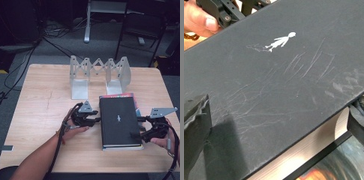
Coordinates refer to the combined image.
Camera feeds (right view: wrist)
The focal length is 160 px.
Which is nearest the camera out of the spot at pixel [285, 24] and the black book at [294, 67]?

Should be the black book at [294, 67].

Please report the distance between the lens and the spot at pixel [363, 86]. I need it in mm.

88 millimetres, roughly.

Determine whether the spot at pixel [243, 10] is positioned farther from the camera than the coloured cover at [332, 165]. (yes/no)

yes

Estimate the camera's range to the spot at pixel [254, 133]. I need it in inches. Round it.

3 inches.

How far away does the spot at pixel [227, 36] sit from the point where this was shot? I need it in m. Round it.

0.16 metres, roughly.

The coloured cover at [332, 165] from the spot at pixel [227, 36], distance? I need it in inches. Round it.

6 inches

